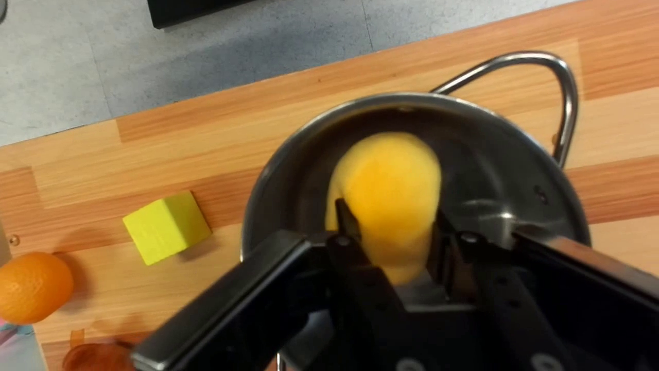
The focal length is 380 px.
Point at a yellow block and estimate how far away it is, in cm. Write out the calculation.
Location: (166, 225)
Edges: (154, 201), (180, 251)
Size in the image = √((180 - 154)² + (251 - 201)²) = 56 px
True size ≈ 2.9 cm
Distance = focal length × true size / size in the image = 380 × 2.9 / 56 = 19.7 cm
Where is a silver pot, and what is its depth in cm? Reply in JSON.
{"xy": [506, 187], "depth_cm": 16.1}
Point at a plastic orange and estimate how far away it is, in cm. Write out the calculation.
Location: (35, 274)
Edges: (36, 252), (36, 321)
Size in the image = 321 - 252 = 69 px
True size ≈ 4.1 cm
Distance = focal length × true size / size in the image = 380 × 4.1 / 69 = 22.6 cm
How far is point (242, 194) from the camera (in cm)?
21.4
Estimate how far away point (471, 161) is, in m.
0.165
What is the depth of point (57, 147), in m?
0.233
